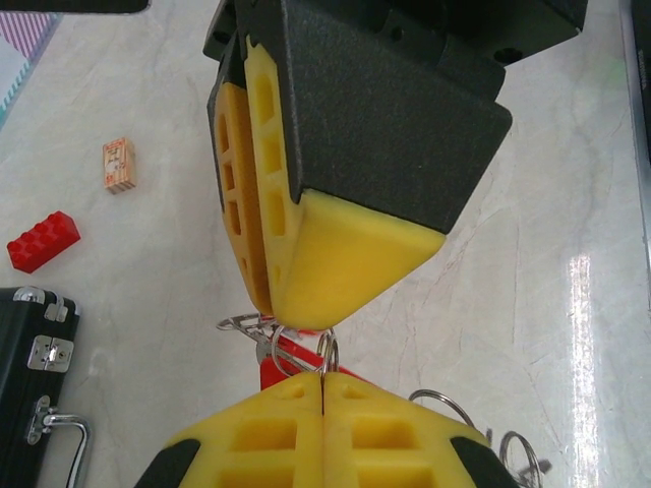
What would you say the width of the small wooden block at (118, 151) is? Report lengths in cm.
3.1 cm

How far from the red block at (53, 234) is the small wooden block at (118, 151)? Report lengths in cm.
10.9 cm

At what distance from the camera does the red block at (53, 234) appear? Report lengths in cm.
40.2 cm

